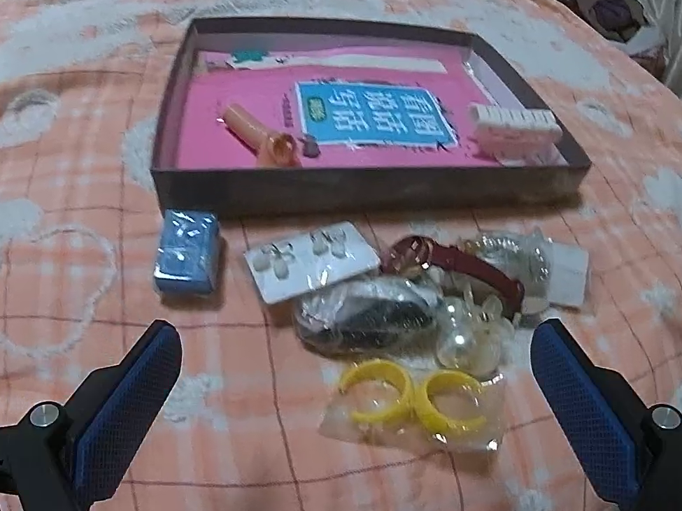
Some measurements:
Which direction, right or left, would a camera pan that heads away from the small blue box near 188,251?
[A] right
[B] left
A
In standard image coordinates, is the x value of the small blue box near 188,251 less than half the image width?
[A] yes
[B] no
A
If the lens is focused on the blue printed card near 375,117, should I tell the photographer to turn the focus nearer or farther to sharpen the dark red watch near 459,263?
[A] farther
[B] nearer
B
